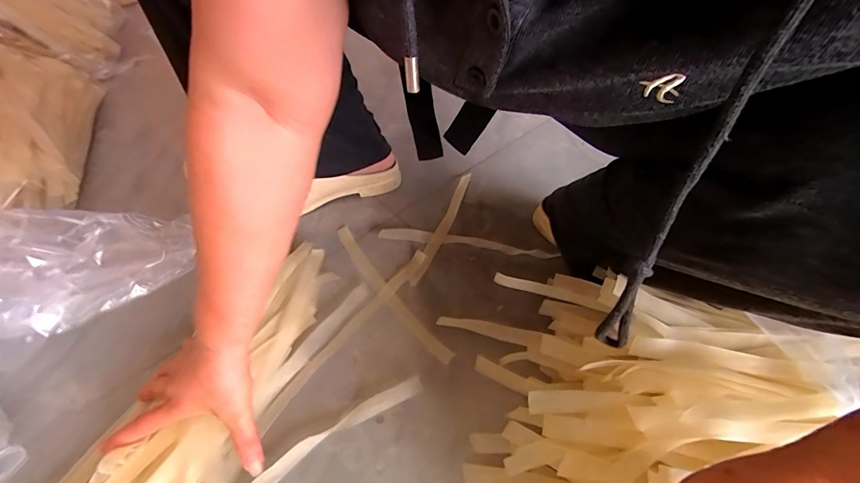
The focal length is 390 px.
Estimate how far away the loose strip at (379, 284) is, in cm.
51.8
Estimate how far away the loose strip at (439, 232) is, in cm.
58.8
